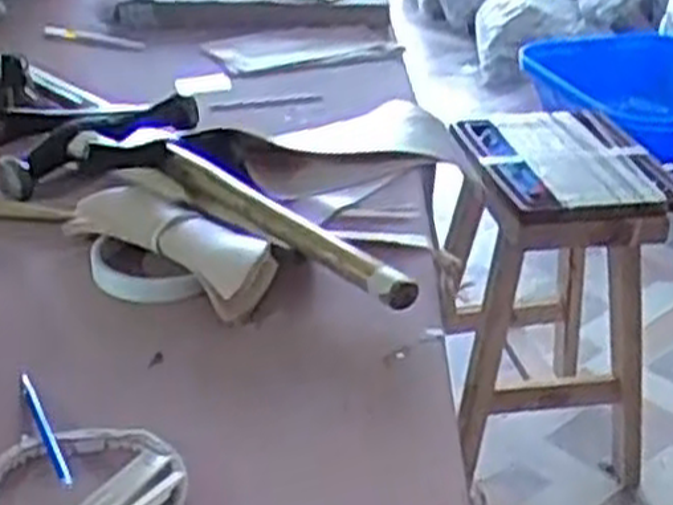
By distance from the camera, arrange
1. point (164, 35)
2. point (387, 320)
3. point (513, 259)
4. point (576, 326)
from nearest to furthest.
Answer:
1. point (387, 320)
2. point (164, 35)
3. point (513, 259)
4. point (576, 326)

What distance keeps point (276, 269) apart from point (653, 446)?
1038 mm

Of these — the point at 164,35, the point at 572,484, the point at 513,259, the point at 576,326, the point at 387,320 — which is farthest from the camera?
the point at 576,326

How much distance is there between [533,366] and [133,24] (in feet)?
2.839

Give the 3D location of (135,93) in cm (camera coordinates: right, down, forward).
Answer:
(-22.4, -17.7, 112.4)

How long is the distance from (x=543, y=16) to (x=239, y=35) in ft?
6.003

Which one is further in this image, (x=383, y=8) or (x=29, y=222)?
(x=383, y=8)

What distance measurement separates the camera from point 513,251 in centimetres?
127.3

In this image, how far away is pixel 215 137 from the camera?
28.04 inches

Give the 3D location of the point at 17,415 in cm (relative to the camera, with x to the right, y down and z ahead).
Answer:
(-16.5, 8.5, 52.5)

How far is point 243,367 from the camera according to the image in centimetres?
54.7

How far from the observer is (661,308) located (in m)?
1.837

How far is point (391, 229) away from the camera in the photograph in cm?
69.3

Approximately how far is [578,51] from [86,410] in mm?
2280

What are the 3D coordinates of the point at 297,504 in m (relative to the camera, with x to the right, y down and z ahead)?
(-0.018, 0.114, 0.462)

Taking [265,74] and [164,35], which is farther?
[164,35]

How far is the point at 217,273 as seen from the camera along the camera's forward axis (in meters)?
0.601

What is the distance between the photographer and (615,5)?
2.748m

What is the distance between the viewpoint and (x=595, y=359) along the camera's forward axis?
1.698 metres

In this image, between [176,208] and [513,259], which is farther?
[513,259]

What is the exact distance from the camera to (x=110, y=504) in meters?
0.444

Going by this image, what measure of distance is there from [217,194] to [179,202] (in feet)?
0.088

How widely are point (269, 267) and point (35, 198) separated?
0.701ft
